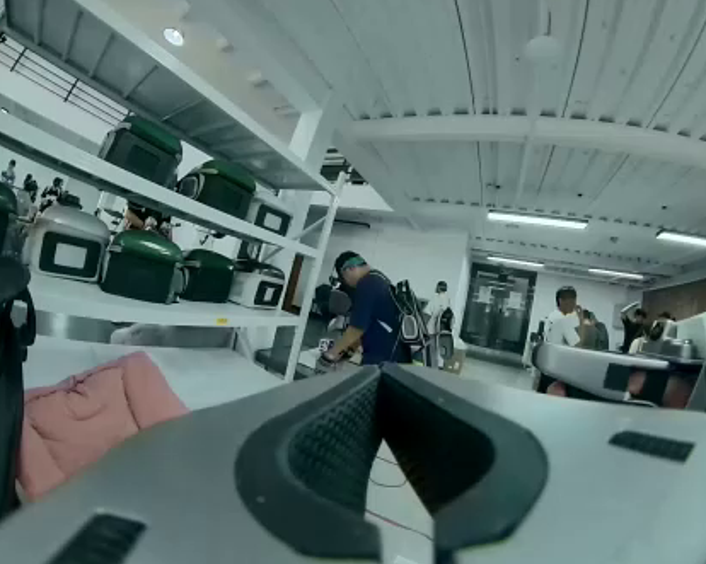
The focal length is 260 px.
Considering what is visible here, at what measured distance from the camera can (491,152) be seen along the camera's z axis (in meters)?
2.151

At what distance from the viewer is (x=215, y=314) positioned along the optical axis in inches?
42.83

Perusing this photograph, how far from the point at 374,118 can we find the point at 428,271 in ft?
11.069

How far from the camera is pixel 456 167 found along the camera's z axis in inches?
105.09

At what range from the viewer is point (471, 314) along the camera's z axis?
580.3 centimetres

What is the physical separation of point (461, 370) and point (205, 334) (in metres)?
4.509

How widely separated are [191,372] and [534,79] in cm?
275.0

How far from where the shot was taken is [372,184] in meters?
3.284

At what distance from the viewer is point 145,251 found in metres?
0.847

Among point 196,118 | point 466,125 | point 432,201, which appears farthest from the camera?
point 432,201

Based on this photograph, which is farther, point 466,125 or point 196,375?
point 466,125

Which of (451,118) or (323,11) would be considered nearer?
(323,11)

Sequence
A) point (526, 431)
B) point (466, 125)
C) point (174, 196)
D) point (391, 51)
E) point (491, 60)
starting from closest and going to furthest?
point (526, 431) → point (174, 196) → point (491, 60) → point (391, 51) → point (466, 125)

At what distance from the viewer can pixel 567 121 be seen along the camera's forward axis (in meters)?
1.333

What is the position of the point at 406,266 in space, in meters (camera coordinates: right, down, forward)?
(1.081, -0.296, 5.102)

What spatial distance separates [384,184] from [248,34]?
94.32 inches

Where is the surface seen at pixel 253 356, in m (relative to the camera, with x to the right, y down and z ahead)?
(-0.723, 0.559, 1.841)

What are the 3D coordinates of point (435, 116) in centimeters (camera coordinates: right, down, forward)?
(71.2, -141.8, 184.9)

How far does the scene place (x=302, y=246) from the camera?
56.67 inches

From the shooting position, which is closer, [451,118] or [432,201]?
[451,118]

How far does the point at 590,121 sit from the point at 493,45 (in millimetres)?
1027

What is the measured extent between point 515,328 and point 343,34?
638.8 cm

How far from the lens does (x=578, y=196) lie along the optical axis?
7.616ft
